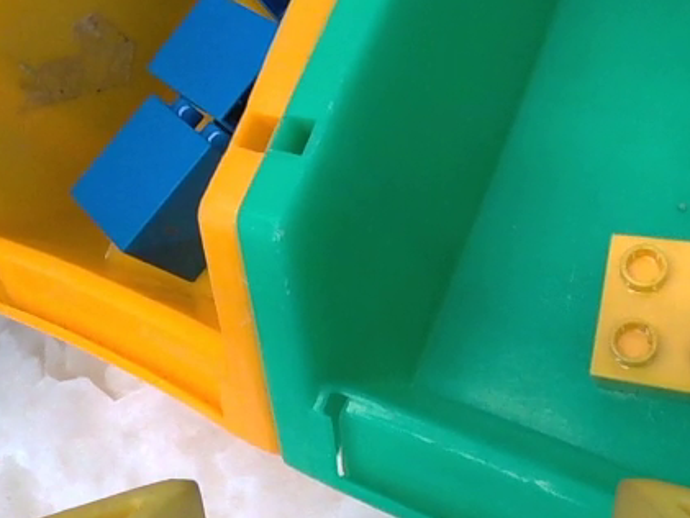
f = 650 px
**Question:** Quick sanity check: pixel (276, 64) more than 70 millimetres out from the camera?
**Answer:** Yes

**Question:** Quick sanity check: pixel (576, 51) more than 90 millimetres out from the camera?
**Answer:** Yes

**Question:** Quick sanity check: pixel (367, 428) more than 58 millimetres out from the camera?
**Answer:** Yes

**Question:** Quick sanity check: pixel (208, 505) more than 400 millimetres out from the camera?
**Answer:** No

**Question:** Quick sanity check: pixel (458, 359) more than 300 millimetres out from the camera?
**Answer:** No

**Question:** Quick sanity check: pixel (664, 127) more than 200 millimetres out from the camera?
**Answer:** No

